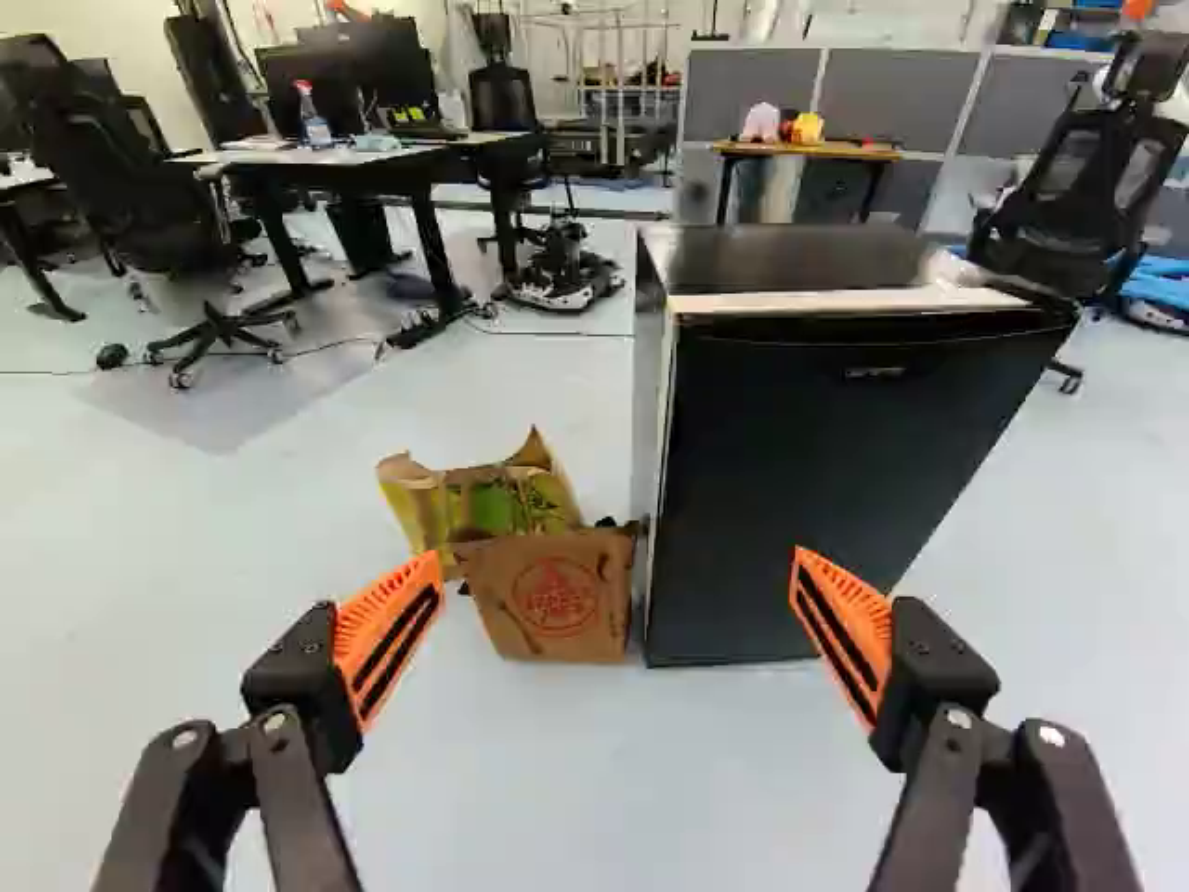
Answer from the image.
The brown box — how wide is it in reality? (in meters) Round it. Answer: 0.33 metres
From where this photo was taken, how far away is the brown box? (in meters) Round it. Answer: 0.90 metres
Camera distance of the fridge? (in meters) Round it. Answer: 0.63 metres
